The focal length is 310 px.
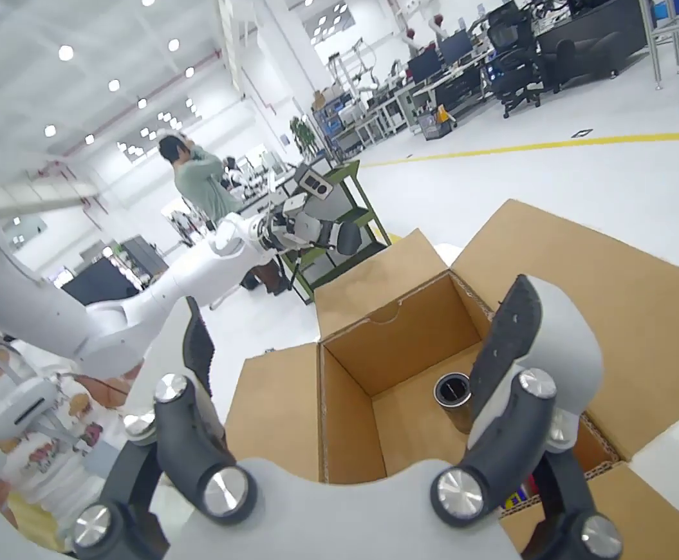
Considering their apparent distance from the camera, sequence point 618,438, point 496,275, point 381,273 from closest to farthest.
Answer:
1. point 618,438
2. point 496,275
3. point 381,273

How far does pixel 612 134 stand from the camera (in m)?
2.110

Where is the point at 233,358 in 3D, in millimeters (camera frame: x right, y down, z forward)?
(-848, 624, 2447)

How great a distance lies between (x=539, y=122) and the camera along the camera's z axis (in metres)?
3.027

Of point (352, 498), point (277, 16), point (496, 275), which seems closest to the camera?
point (352, 498)

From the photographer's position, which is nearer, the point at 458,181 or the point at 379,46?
the point at 458,181

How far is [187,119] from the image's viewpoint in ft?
20.614

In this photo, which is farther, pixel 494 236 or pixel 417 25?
pixel 417 25

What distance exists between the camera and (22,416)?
0.643m

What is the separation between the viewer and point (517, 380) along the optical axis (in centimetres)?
6.9

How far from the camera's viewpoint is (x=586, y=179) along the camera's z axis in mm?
1873

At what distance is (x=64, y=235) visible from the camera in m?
5.261

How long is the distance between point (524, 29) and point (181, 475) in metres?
4.855

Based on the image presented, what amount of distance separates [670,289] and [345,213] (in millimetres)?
1964

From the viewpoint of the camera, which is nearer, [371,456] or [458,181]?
[371,456]

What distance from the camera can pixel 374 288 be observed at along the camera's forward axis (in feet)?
1.671

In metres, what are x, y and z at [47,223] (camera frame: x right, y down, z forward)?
(-4.887, -0.937, 5.108)

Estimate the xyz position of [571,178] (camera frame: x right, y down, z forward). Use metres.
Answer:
(1.586, -0.697, 1.970)

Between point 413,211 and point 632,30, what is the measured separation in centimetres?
292.5

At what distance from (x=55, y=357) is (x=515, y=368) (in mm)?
1072

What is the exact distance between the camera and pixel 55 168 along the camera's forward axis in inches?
217.05

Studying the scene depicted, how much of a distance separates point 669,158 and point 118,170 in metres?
7.596

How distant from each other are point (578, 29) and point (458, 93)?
5.602 feet
